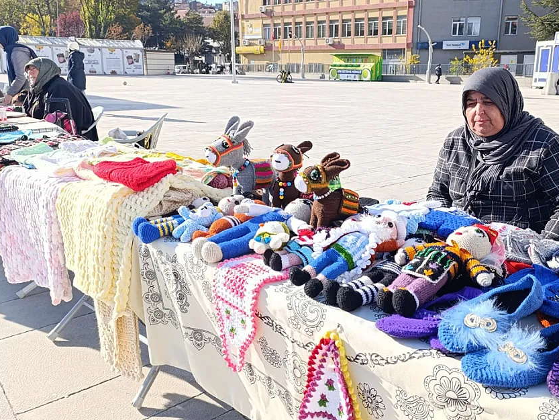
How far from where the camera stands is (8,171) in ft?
9.84

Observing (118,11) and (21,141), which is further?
(118,11)

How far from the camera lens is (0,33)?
24.2 feet

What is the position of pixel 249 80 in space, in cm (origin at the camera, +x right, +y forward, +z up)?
(-207, 3652, 915)

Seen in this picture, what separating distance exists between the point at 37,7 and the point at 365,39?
34573 mm

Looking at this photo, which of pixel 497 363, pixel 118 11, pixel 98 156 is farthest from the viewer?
pixel 118 11

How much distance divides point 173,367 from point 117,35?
6175 centimetres

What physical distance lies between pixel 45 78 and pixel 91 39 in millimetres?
39735

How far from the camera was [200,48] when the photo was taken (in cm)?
6695

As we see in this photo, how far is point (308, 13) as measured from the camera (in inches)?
1959

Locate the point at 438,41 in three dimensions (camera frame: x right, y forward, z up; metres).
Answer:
(13.27, 41.79, 14.06)

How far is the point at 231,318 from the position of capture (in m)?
1.70

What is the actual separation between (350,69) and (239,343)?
126ft

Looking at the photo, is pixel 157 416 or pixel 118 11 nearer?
pixel 157 416

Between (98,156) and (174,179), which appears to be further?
(98,156)

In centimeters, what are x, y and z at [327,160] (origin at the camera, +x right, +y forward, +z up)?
(17, 183, 18)

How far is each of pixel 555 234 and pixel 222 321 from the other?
1377 mm

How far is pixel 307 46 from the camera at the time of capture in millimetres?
50366

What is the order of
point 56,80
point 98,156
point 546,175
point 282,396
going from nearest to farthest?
1. point 282,396
2. point 546,175
3. point 98,156
4. point 56,80

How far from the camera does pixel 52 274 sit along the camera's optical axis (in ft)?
8.68

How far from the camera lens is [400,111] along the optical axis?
50.0 ft

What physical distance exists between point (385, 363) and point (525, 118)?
1.50 meters

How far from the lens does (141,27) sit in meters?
62.3
